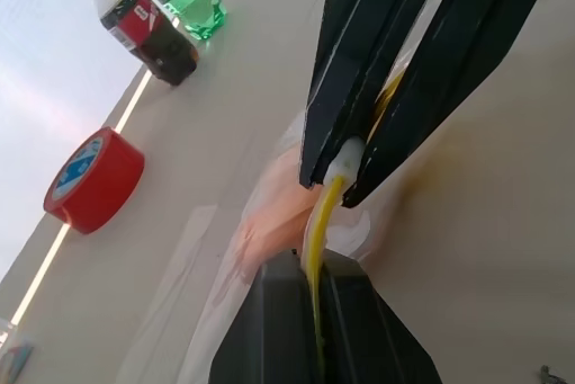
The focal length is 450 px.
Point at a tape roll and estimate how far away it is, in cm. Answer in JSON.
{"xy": [91, 187], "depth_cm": 42.2}
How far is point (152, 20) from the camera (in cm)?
47.9
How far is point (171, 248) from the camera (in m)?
0.32
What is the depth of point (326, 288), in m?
0.08
